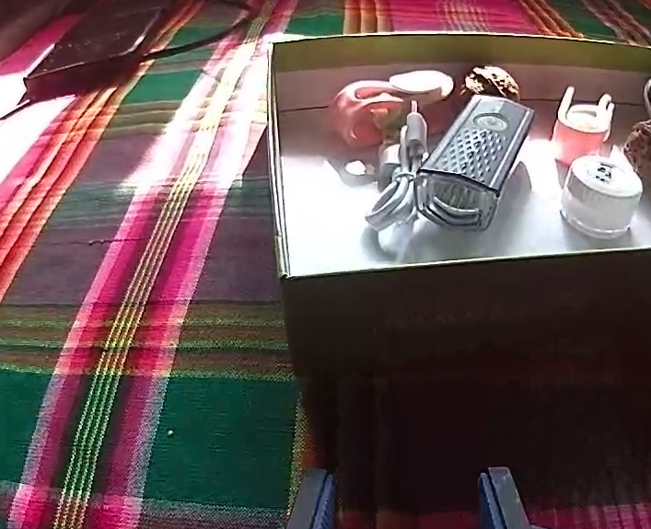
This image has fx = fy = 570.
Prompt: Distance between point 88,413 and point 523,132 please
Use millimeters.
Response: approx. 170 mm

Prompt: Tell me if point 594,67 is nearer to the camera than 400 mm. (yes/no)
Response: yes

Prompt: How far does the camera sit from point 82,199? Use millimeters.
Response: approx. 220 mm

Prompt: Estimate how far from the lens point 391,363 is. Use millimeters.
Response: approx. 149 mm

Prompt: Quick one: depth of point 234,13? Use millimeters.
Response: approx. 376 mm

